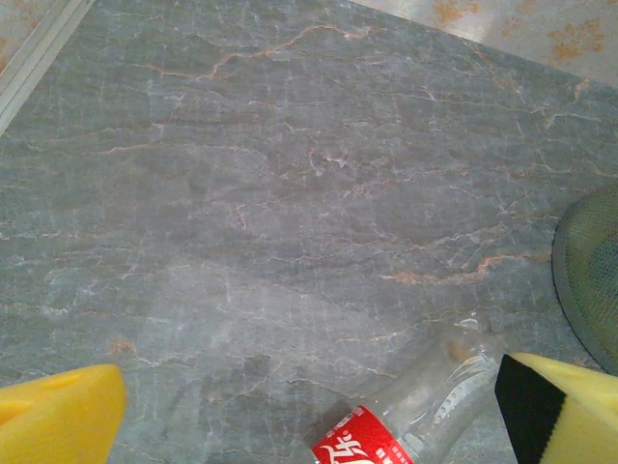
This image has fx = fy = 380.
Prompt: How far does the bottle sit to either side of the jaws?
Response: right by 7.2 cm

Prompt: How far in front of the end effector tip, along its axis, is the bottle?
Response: 11.1 cm

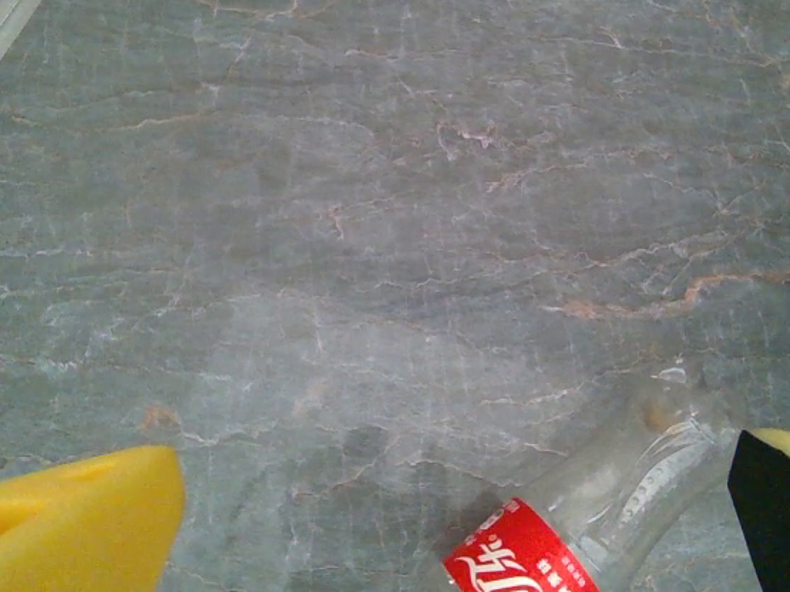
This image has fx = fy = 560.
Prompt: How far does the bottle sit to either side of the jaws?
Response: right by 5.5 cm

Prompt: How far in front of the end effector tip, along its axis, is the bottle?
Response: 9.7 cm

